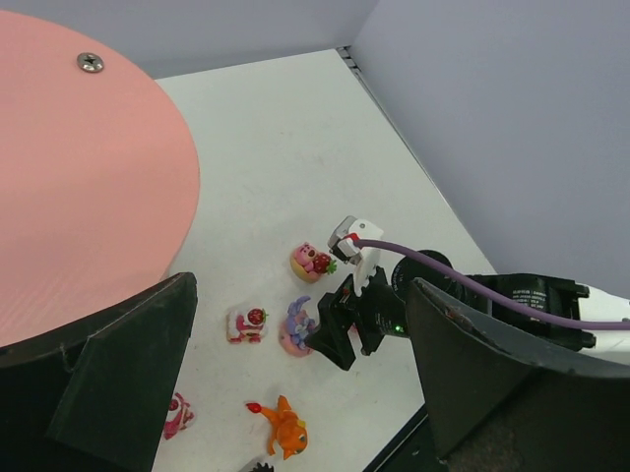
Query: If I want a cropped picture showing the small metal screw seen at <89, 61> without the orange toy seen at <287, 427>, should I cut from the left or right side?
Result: right
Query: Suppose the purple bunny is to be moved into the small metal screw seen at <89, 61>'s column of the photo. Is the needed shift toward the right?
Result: no
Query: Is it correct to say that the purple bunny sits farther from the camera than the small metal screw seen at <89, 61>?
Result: yes
